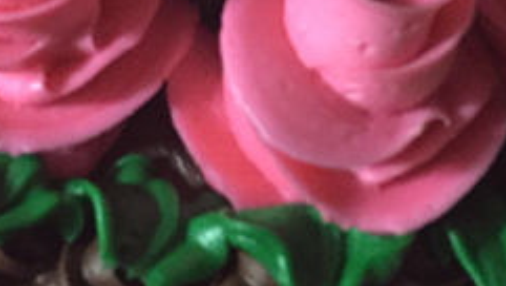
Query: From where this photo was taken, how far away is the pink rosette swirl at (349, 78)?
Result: Approximately 314 mm.
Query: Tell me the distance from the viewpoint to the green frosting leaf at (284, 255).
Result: Approximately 318 mm.
